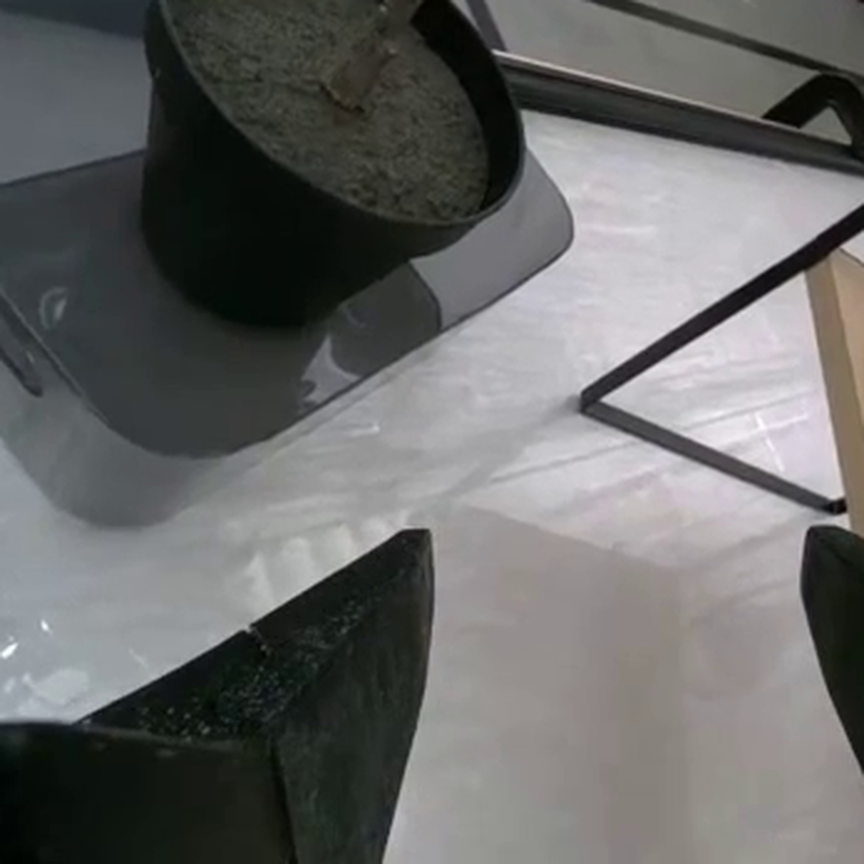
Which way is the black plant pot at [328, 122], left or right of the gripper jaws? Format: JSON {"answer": "left"}
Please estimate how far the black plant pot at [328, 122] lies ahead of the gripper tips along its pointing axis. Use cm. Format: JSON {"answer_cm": 16.8}
